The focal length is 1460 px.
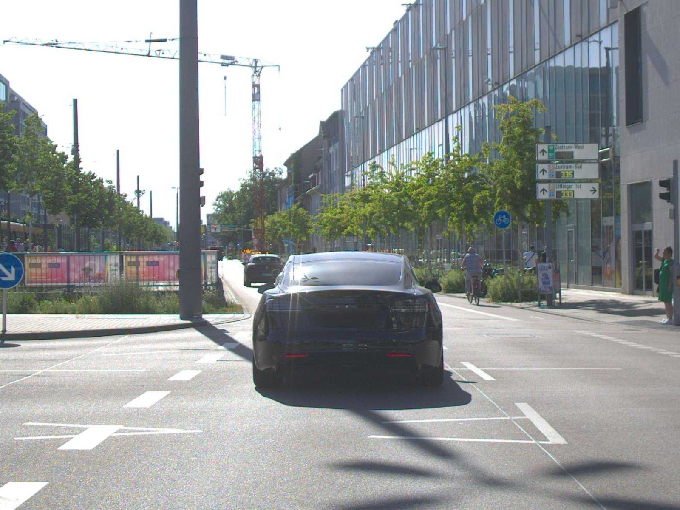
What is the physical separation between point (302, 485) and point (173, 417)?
3.76 metres

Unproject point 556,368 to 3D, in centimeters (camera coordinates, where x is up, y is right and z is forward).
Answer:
(-142, 274, 1843)

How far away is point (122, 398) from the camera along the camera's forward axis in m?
14.3

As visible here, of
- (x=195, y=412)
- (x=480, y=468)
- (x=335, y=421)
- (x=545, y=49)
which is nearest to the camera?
(x=480, y=468)

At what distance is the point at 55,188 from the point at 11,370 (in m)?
39.0

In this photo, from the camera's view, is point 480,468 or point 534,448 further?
point 534,448

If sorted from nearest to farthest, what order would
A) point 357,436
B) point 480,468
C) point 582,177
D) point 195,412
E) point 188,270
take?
point 480,468
point 357,436
point 195,412
point 188,270
point 582,177

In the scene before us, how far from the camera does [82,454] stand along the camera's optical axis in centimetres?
1031

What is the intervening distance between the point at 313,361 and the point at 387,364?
719mm

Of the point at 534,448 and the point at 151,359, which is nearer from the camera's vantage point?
the point at 534,448

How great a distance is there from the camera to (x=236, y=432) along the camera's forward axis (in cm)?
1157

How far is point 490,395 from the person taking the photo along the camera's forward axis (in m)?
14.4

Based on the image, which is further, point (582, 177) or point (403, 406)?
point (582, 177)

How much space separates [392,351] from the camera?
13843 millimetres

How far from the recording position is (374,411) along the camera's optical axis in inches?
515

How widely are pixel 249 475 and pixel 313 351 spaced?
177 inches

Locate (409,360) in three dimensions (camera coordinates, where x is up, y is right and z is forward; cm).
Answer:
(-101, 67, 1402)

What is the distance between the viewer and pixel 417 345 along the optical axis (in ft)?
46.1

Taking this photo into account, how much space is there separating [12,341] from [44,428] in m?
11.8

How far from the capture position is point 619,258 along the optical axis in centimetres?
5038

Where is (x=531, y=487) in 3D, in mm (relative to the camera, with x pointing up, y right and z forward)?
(-1408, 1169, 8876)

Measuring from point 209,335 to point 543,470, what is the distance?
16265 mm

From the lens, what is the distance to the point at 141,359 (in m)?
19.9
